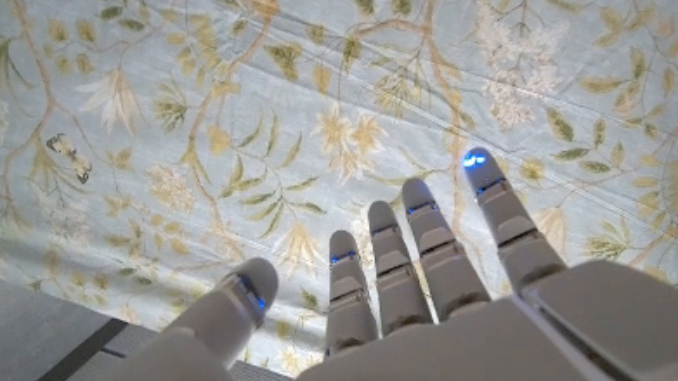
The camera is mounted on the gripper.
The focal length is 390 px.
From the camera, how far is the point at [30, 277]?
Its depth is about 820 mm.

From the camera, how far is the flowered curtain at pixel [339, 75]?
Its depth is about 563 mm.

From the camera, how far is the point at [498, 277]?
Its depth is about 584 mm.

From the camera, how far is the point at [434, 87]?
Its depth is about 536 mm.

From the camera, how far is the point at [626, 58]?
Its depth is about 475 mm.

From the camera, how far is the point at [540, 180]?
Its depth is about 532 mm.

